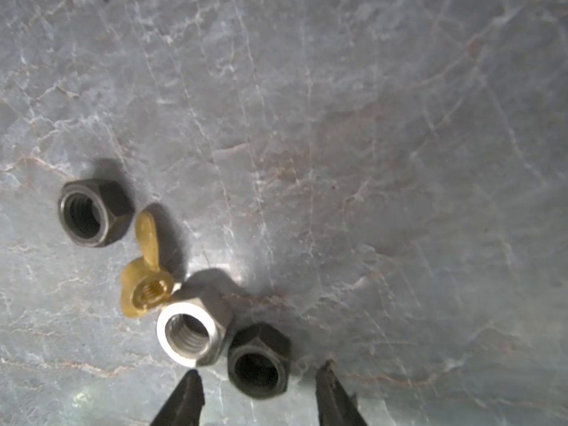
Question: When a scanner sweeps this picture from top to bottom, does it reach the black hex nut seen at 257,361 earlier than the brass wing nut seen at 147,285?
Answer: no

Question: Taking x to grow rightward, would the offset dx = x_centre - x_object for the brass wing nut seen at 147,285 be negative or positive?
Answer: positive

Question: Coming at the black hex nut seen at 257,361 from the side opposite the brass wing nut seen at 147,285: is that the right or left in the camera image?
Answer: right

